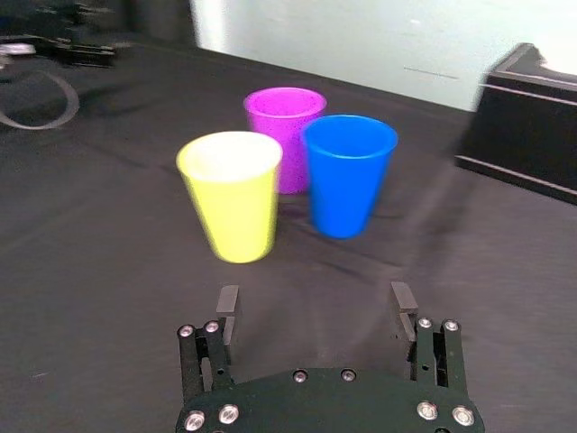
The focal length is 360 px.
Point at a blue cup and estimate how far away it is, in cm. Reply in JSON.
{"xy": [349, 148], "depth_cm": 28.9}
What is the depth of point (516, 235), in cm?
28.8
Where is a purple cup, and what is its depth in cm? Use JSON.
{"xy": [281, 117], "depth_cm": 27.4}
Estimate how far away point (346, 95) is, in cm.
51.7
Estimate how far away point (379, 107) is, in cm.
48.2
